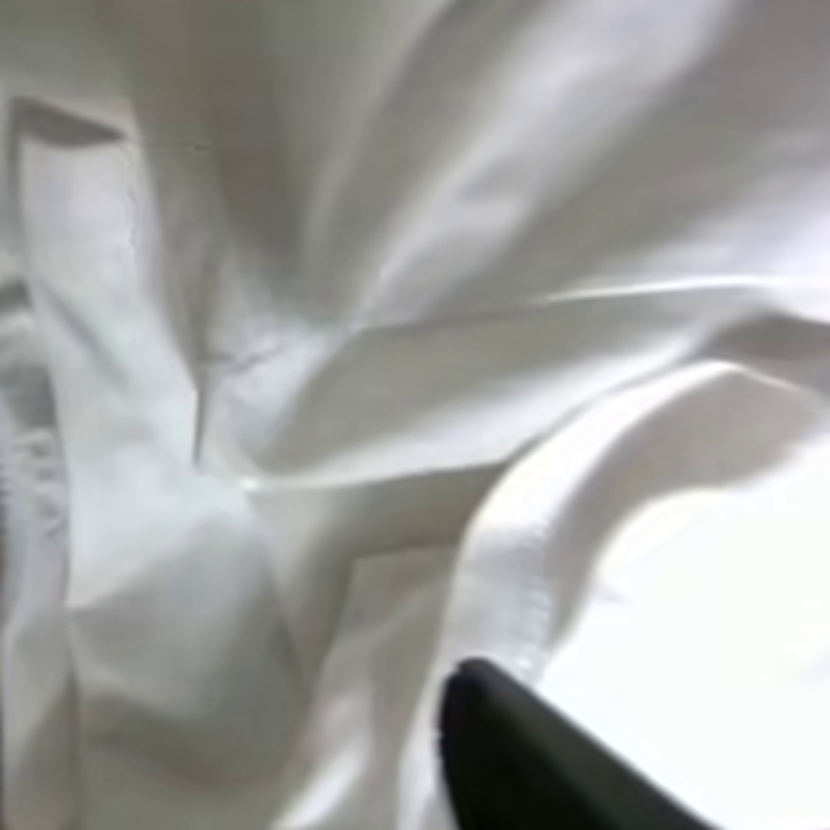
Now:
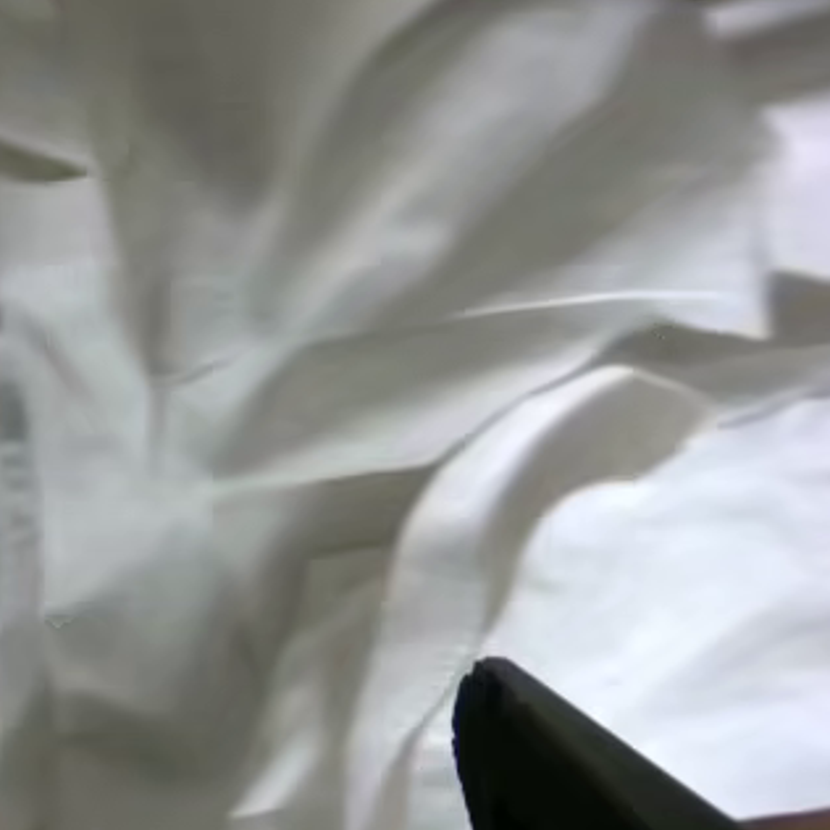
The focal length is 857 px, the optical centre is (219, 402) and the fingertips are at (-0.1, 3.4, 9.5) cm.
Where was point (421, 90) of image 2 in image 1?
[500, 46]
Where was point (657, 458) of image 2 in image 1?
[756, 462]
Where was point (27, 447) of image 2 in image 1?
[57, 435]
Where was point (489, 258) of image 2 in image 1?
[574, 237]
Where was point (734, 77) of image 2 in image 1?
out of view
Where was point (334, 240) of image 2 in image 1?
[398, 215]
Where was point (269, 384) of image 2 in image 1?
[323, 374]
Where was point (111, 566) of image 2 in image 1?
[144, 561]
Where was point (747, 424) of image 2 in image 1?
out of view
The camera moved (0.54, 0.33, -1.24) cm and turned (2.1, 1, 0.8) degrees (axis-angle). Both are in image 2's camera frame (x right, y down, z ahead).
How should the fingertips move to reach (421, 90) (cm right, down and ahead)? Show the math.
Match in image 1: (500, 46)
Lens distortion: small
With the camera's turn undone = (500, 46) rotated by (-2.1, -1, -0.8) degrees = (475, 80)
Disparity in x = 475 − 421 = 54 px
Pixels from centre = 475 − 219 = 256 px
Depth = (focal length × move right − pixels from centre × move ahead) ÷ disparity = (857 × 0.54 − 256 × (-1.24)) ÷ 54 = (462.78 − (-317.44)) ÷ 54 = 780.22 ÷ 54 = 14.4 cm
Right of the camera = (x − centre x) × depth ÷ focal length = (421 − 219) × 14.4 ÷ 857 = 3.4 cm
Down from the camera = (y − centre y) × depth ÷ focal length = (90 − 402) × 14.4 ÷ 857 = -5.2 cm
Offset = (right, down, depth) − fingertips = (3.4, -5.2, 14.4) − (-0.1, 3.4, 9.5) = (3.5, -8.6, 4.9) cm
Between the fingers? no
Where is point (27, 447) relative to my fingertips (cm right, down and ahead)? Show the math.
Match in image 1: (57, 435)
Lens distortion: small
With the camera's turn undone = (57, 435) rotated by (-2.1, -1, -0.8) degrees = (42, 469)
Disparity in y = 469 − 447 = 22 px
Pixels from centre = 469 − 402 = 67 px
Depth = (focal length × move down − pixels from centre × move ahead) ÷ disparity = (857 × 0.33 − 67 × (-1.24)) ÷ 22 = (282.81 − (-83.08)) ÷ 22 = 365.89 ÷ 22 = 16.6 cm
Right of the camera = (x − centre x) × depth ÷ focal length = (27 − 219) × 16.6 ÷ 857 = -3.7 cm
Down from the camera = (y − centre y) × depth ÷ focal length = (447 − 402) × 16.6 ÷ 857 = 0.9 cm
Offset = (right, down, depth) − fingertips = (-3.7, 0.9, 16.6) − (-0.1, 3.4, 9.5) = (-3.6, -2.5, 7.1) cm
Between the fingers? no
